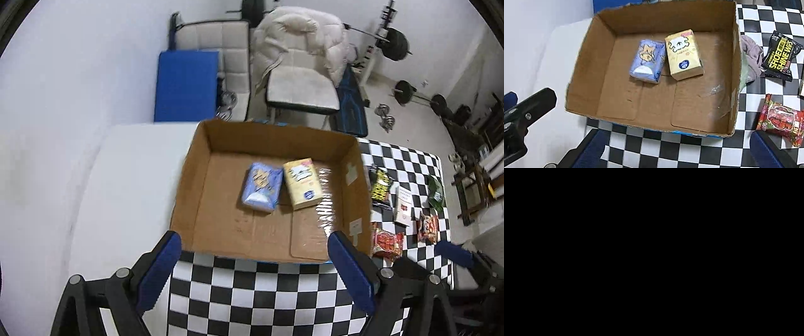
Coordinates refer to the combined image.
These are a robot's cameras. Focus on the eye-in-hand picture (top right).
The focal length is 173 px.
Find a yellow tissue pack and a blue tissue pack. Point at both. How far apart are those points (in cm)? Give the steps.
Yellow tissue pack: pixel (684, 55), depth: about 33.9 cm
Blue tissue pack: pixel (647, 61), depth: about 37.8 cm
Gap across the image: about 7.9 cm
Depth gap = 37.8 - 33.9 = 3.9 cm
Straight-line distance = sqrt(gap across the image^2 + depth gap^2) = sqrt(7.9^2 + 3.9^2) = 8.8 cm
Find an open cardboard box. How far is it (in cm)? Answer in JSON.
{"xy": [584, 61], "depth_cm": 36.0}
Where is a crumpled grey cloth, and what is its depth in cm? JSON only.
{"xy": [751, 55], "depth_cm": 33.4}
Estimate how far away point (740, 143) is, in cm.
31.3
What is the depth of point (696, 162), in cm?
32.0
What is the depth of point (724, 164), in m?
0.306
